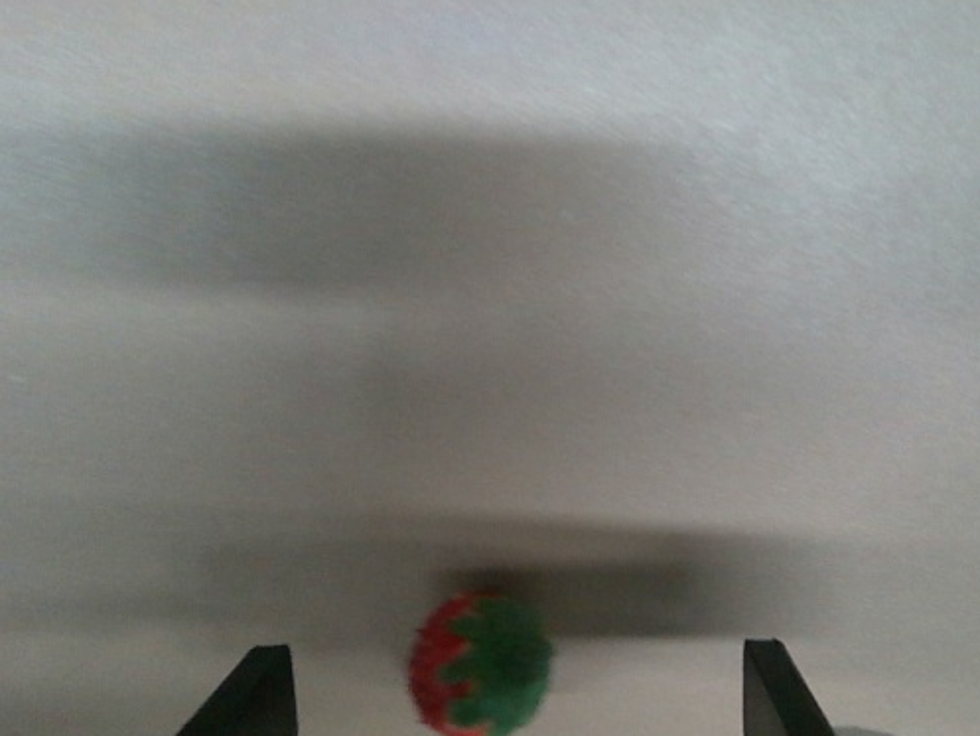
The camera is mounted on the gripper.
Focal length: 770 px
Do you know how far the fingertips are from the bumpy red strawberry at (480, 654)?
1.0 centimetres
